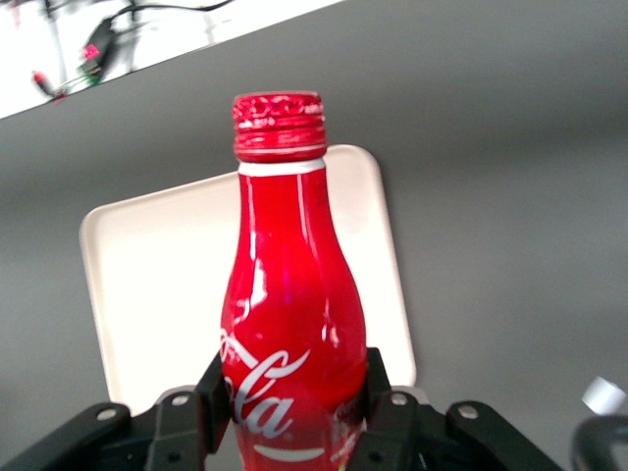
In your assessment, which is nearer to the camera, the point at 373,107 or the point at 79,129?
the point at 373,107

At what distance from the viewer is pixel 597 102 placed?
347 millimetres

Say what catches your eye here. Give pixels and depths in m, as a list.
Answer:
- bottle (290,324): 0.109 m
- cream tray (147,294): 0.469 m

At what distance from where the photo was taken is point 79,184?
498 mm

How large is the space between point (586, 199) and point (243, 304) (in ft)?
1.20

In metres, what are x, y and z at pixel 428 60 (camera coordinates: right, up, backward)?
(0.113, 0.181, -0.387)

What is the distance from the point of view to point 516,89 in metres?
0.36

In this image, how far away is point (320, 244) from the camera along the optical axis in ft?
0.37

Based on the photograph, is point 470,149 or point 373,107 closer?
point 470,149

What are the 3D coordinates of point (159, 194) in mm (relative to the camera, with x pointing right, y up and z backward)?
(-196, 51, -465)

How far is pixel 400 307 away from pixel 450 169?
150 millimetres

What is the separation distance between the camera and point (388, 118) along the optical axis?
39.7 centimetres

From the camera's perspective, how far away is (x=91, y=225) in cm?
49.0

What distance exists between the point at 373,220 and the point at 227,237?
17.1cm

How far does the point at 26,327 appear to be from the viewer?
51.8 centimetres

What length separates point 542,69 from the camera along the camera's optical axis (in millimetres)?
360

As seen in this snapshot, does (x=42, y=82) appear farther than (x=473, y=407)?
Yes

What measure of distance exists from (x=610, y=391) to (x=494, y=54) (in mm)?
337
